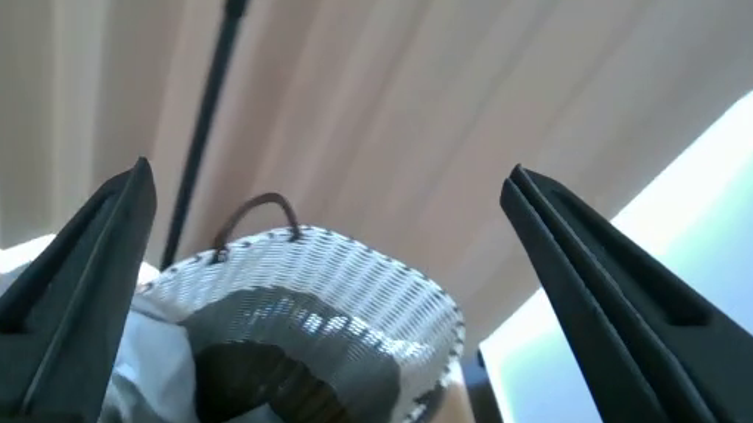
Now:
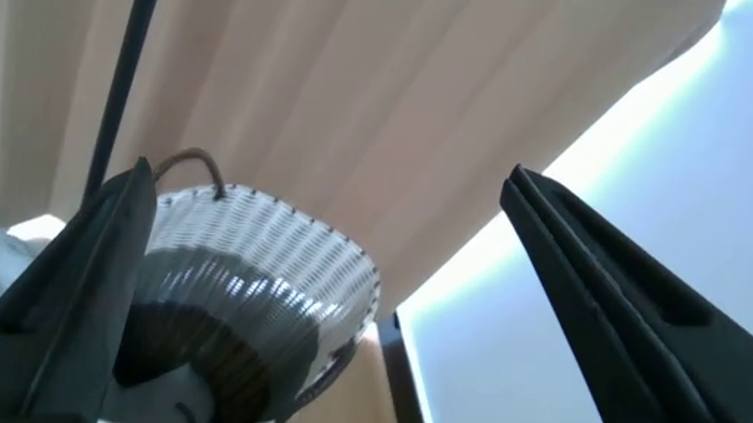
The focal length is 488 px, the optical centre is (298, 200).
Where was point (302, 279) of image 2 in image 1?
[380, 318]
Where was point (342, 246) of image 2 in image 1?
[420, 285]
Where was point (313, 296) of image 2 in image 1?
[391, 337]
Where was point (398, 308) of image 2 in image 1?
[481, 348]
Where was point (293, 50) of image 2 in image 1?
[363, 92]
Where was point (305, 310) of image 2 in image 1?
[384, 350]
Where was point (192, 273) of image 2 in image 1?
[269, 313]
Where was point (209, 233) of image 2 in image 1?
[285, 274]
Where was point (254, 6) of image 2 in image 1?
[323, 53]
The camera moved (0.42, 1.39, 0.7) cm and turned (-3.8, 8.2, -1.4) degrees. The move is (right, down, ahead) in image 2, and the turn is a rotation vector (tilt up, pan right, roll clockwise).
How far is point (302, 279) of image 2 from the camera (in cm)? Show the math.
Match in image 1: (380, 318)
Lens distortion: small
Corrected for the turn = (380, 318) rotated by (3.8, -8.2, 1.4) degrees = (306, 284)
Parallax in y = 284 − 279 = 5 px, too small to triangulate
Estimated depth ≈ 80.4 cm
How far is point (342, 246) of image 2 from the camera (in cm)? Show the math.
Match in image 1: (420, 285)
Lens distortion: small
Corrected for the turn = (420, 285) rotated by (3.8, -8.2, 1.4) degrees = (345, 252)
Parallax in y = 252 − 246 = 6 px, too small to triangulate
Estimated depth ≈ 74.9 cm
